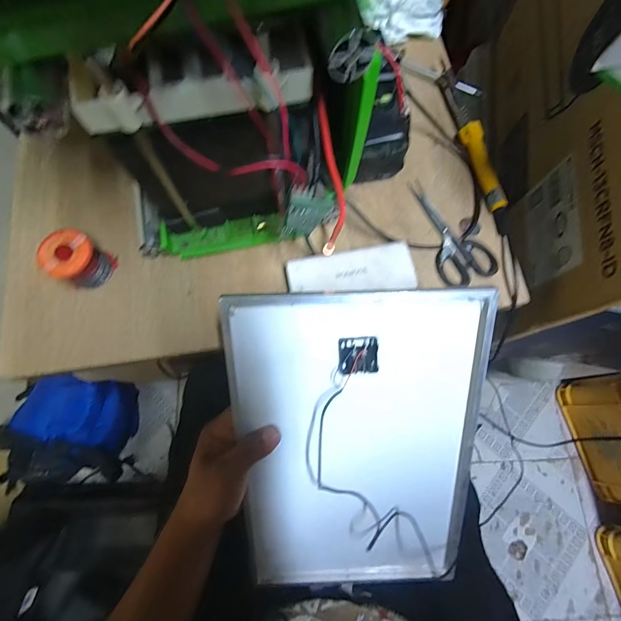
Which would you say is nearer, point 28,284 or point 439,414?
point 439,414

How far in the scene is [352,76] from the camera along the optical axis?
0.728 feet

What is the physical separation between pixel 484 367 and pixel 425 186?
0.25 metres

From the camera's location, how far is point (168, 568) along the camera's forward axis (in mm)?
310

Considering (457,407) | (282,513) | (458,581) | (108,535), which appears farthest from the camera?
(108,535)

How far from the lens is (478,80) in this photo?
29.65 inches

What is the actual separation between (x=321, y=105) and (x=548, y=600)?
1.34m

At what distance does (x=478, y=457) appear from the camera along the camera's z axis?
40.40 inches

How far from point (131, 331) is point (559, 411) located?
1254 millimetres

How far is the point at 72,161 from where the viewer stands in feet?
1.38

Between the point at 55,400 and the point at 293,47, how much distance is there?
1023 mm

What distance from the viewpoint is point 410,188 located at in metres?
0.43

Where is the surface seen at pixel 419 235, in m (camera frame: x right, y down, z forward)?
(0.133, -0.091, 0.409)

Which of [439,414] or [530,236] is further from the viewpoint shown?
[530,236]

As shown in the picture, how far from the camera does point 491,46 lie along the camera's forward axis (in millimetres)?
748

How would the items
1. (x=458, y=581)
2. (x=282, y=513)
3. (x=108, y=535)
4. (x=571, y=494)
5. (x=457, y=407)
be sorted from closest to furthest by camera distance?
(x=457, y=407) < (x=282, y=513) < (x=458, y=581) < (x=108, y=535) < (x=571, y=494)

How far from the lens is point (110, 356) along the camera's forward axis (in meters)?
0.37

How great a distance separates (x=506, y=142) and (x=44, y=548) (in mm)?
1256

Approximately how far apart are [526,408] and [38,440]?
141.4cm

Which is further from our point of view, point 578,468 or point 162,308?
point 578,468

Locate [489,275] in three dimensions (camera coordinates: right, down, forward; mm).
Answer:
(211, -42, 393)

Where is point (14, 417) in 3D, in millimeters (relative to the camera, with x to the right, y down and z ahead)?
(-778, 282, 877)

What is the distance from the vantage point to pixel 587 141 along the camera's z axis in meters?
0.38
